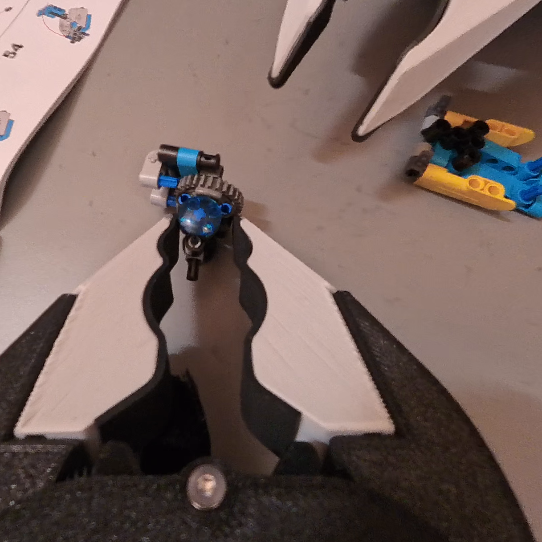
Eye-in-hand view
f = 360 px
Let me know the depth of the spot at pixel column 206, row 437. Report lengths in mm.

Somewhere near 143mm.

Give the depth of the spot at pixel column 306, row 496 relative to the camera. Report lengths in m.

About 0.054m.

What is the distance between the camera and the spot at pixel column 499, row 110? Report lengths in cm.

Looks like 20.6cm.

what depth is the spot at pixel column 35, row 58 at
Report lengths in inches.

It's roughly 6.9in from the lens.

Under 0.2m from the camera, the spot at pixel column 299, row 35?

Yes

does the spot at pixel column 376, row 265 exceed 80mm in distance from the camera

Yes

